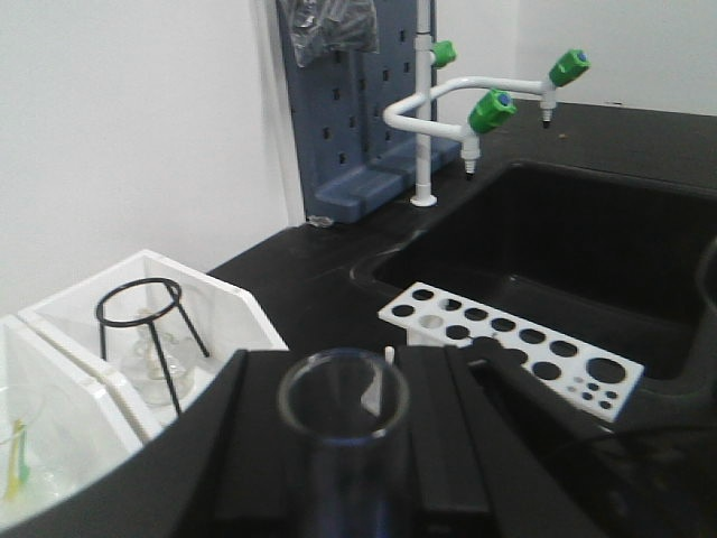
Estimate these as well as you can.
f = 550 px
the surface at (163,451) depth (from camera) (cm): 7.9
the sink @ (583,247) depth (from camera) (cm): 105.0
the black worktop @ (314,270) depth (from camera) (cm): 80.9
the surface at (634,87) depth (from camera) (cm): 131.8
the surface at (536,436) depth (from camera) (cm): 18.5
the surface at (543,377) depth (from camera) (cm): 45.7
